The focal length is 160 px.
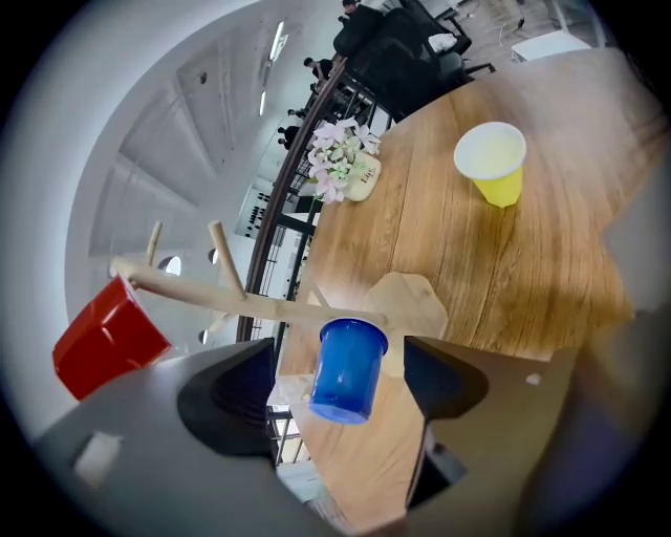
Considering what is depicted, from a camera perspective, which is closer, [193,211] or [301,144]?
[301,144]

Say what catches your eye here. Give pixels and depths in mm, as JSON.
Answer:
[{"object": "tree", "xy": [253, 306], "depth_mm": 124}]

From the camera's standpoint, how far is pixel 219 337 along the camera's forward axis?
16.743 ft

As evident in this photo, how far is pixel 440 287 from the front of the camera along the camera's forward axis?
185mm

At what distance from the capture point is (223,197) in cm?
492.1

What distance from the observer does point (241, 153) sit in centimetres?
493.2

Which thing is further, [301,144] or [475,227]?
[301,144]

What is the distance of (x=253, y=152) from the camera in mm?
5202

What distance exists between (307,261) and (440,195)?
542mm

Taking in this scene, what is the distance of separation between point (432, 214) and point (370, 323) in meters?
0.19

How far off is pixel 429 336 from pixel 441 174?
0.817 ft

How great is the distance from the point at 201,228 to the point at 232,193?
67.66 inches

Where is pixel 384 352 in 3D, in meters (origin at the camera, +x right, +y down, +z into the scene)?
(0.048, 0.092, 0.146)

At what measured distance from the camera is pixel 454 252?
179 mm

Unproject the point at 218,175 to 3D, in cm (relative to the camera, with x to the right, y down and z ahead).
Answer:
(-440.5, -326.9, 459.9)

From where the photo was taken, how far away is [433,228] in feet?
0.70

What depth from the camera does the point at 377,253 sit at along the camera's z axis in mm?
308

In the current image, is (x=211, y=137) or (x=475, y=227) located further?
(x=211, y=137)
